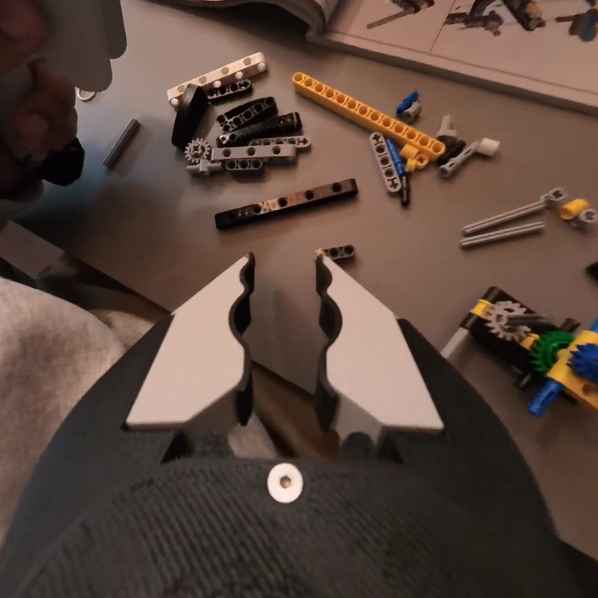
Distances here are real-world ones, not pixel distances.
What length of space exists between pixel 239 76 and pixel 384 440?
0.223 metres

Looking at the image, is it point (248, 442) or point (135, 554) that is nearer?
point (135, 554)

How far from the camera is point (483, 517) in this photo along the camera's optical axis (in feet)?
0.173

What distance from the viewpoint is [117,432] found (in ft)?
0.201

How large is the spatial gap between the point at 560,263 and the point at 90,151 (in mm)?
301

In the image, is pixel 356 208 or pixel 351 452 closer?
pixel 351 452

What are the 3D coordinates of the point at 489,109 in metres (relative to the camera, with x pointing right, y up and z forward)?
(0.109, 0.110, 0.165)

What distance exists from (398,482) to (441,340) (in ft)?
0.388

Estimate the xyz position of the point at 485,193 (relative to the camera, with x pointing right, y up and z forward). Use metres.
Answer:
(0.102, 0.059, 0.161)

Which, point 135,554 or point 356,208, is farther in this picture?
point 356,208

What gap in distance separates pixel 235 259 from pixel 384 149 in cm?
11.1

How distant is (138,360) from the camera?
0.077 meters

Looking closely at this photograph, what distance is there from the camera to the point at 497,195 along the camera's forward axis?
0.160m

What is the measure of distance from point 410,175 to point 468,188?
3.1 centimetres

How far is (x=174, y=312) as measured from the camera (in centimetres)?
9.3

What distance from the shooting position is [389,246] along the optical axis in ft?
0.539

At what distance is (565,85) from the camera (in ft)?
0.515

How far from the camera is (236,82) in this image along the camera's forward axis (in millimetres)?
183

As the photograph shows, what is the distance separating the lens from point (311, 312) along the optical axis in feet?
0.545

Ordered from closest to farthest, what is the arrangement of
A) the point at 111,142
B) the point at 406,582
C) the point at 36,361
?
the point at 406,582, the point at 36,361, the point at 111,142

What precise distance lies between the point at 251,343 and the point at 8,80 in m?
0.180

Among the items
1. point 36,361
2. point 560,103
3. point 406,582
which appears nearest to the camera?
point 406,582

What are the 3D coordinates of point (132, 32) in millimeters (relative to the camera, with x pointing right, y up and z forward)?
(-128, 205, 205)
